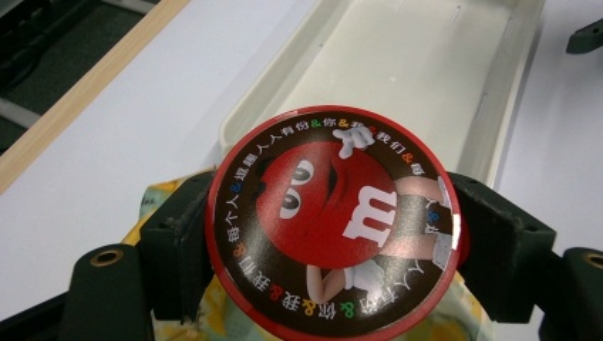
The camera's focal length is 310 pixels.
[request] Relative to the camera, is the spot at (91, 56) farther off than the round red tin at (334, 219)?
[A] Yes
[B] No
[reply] A
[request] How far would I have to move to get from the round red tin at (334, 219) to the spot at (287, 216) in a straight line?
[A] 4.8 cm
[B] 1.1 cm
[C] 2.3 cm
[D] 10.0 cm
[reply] B
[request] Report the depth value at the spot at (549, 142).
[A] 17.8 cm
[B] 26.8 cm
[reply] B
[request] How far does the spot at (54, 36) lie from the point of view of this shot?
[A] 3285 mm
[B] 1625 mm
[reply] B
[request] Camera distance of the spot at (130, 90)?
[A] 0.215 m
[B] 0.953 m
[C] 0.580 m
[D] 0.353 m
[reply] D
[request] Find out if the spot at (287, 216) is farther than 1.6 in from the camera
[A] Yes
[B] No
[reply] A
